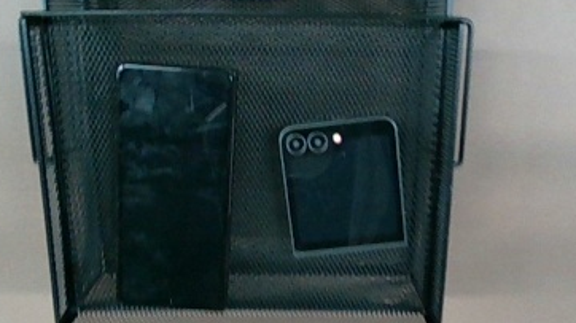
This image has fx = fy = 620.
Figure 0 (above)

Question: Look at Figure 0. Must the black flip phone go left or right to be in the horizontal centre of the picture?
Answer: Right.

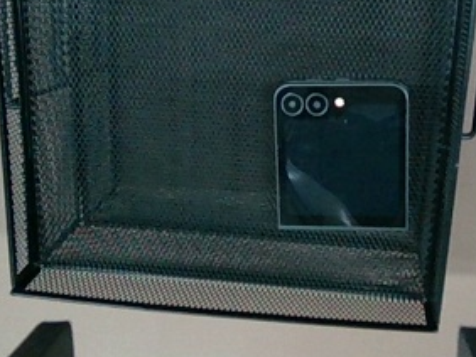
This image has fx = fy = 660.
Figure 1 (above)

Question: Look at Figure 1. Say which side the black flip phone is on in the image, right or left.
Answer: Right.

